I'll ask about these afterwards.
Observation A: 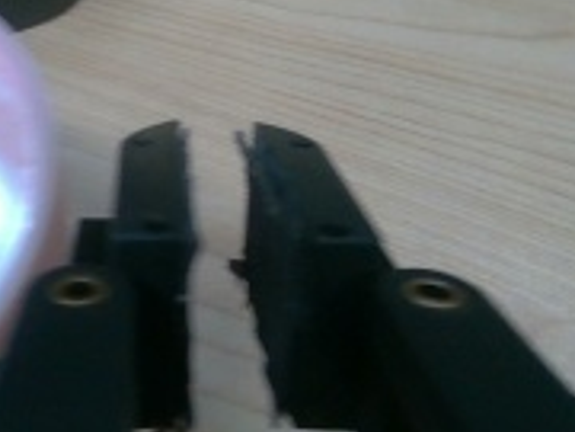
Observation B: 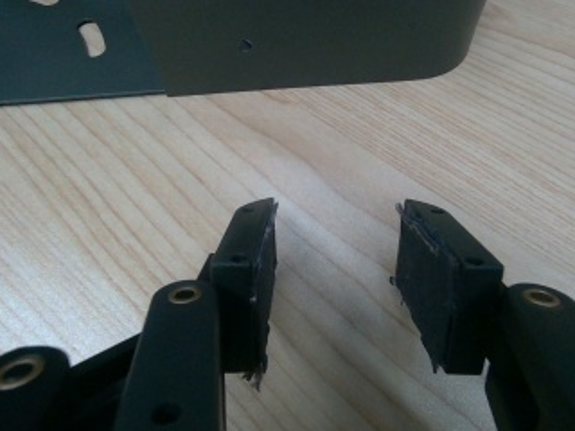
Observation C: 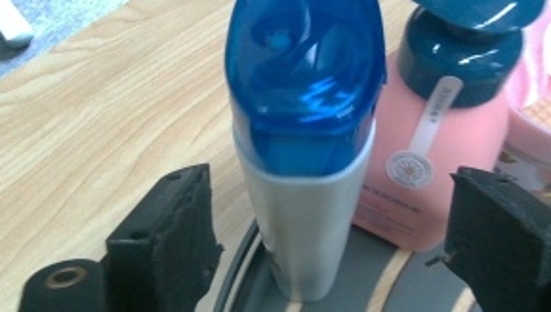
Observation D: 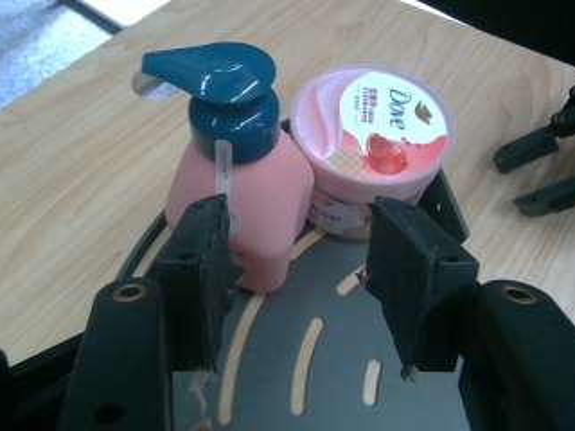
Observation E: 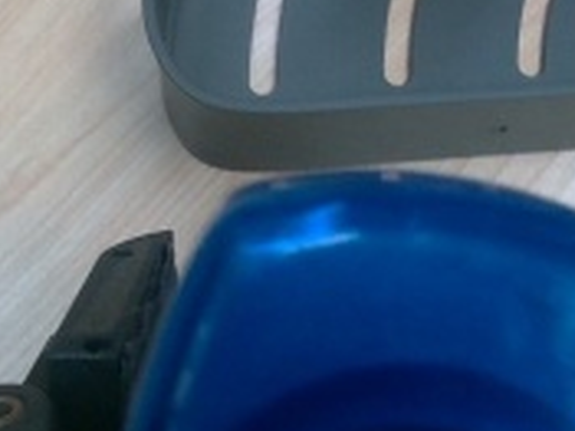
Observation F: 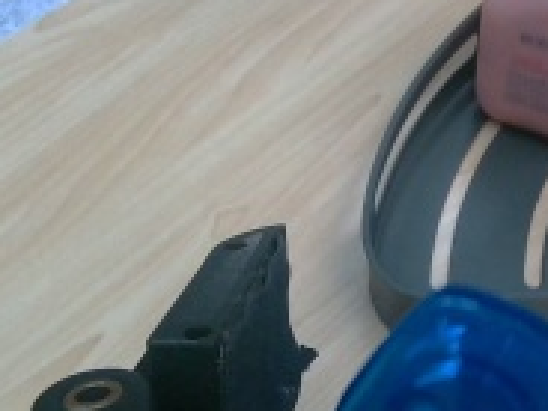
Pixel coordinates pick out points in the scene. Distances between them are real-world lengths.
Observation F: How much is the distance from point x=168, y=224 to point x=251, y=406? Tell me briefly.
Somewhere around 23.3 cm.
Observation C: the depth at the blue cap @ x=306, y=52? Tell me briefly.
About 8.8 cm.
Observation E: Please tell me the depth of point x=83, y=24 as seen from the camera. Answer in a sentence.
Its depth is about 22.0 cm.
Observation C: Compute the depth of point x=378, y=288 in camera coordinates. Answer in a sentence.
It's about 21.9 cm away.
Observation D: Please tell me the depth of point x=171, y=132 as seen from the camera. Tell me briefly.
32.0 cm from the camera.
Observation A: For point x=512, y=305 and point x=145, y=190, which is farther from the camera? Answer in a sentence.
Point x=512, y=305, it's more distant.
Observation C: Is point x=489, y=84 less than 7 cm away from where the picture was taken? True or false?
false
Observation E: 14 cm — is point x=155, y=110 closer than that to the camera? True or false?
false
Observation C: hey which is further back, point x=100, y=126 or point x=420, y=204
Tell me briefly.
Point x=100, y=126.
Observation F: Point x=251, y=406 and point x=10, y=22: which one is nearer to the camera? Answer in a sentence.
Point x=251, y=406 is closest.
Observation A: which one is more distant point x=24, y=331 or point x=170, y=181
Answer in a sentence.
I think point x=170, y=181.
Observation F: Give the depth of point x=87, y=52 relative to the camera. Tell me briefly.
Depth: 39.1 cm.
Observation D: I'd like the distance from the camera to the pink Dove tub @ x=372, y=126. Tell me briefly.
Approximately 23.2 cm.
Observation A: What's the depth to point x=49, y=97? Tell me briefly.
Looks like 18.9 cm.
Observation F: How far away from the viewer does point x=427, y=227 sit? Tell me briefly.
About 28.7 cm from the camera.
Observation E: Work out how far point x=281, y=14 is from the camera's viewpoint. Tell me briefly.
Approximately 22.5 cm.
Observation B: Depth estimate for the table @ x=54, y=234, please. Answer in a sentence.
It's about 12.3 cm away.
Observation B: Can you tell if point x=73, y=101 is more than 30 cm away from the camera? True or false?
false
